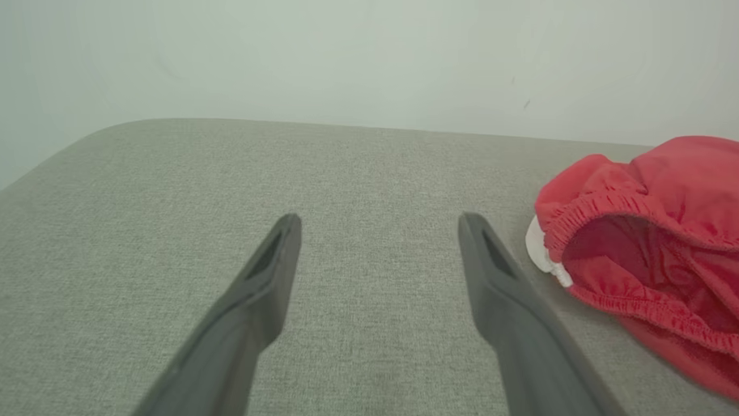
> Along the viewing direction, how far away is the garment at pixel (707, 264)? Use cm. Tell me briefly.
Approximately 21.0 cm.
> Give the depth of point (422, 67) relative to the camera. Use cm. Tell me briefly.
Maybe 61.8 cm.
> how about point (469, 406), is it farther than 40 cm from the camera
Return a boolean.
False
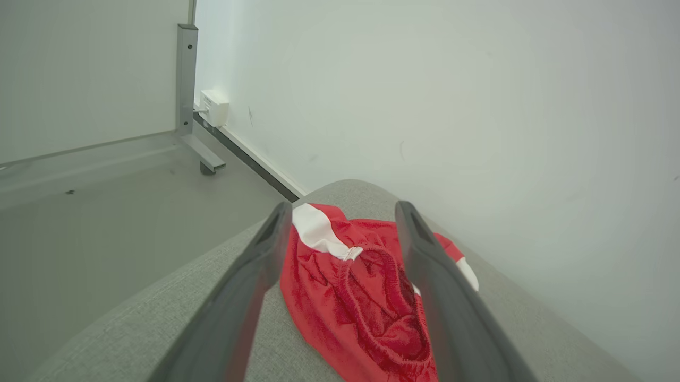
> Along the viewing direction, how far away is the white wall at pixel (478, 80)? Use cm. Tell me briefly.
Approximately 47.2 cm.
> Give the depth of the grey floor at pixel (106, 211) relative to the camera. Use cm. Tell me briefly.
Maybe 59.9 cm.
> how about point (354, 302), is it farther than 41 cm from the camera
Return a boolean.
False
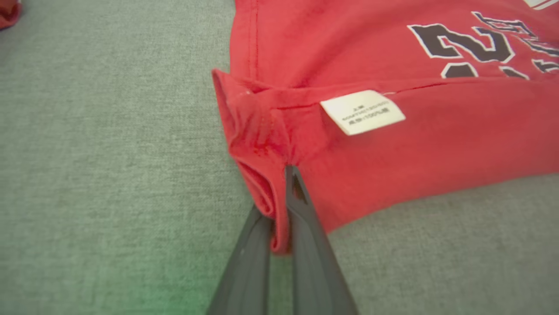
> Along the viewing direction, how far away is point (315, 149)? Use cm. Tell me briefly.
Approximately 10.9 cm.
> Give the depth of point (342, 196) relative to the camera. Use cm. Tell me briefly.
Maybe 10.1 cm.
> how about point (114, 264), is it farther than 20 cm from the camera
Return a boolean.
False
